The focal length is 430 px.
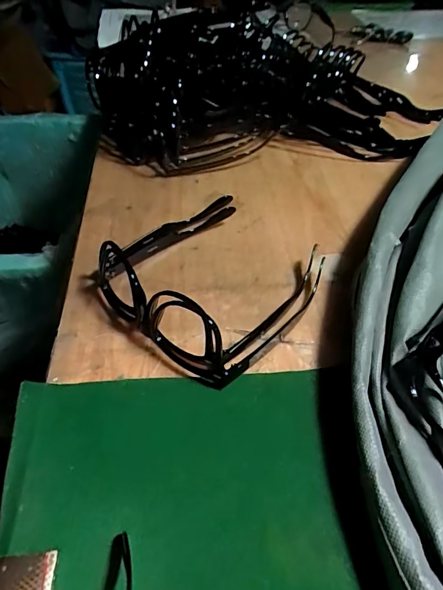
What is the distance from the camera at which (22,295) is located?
62.0cm

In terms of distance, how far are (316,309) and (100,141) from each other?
36.4cm

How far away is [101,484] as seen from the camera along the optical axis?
0.257 metres

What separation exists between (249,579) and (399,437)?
11.5cm

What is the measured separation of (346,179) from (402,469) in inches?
13.47

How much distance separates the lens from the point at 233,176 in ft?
1.651

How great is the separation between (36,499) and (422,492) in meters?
0.217

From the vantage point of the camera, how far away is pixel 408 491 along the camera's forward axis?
23.3 centimetres

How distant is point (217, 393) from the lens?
0.301 metres

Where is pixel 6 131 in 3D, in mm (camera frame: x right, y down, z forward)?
(-429, -327, 857)

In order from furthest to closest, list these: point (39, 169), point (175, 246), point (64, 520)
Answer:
point (39, 169)
point (175, 246)
point (64, 520)

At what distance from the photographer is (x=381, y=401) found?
0.271 meters

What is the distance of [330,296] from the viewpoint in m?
0.370

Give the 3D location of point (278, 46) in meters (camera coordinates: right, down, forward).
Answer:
(0.077, -0.338, 0.585)

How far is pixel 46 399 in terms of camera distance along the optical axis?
287mm

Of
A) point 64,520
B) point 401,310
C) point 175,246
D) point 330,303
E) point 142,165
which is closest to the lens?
point 64,520

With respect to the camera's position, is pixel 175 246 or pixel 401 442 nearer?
pixel 401 442

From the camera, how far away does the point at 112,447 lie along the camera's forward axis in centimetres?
27.1

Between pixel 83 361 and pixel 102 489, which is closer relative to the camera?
pixel 102 489

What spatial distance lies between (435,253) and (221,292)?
0.171 m

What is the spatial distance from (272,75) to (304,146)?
0.127 metres

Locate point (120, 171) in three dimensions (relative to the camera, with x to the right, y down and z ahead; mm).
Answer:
(-118, -145, 504)

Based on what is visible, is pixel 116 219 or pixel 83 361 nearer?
pixel 83 361
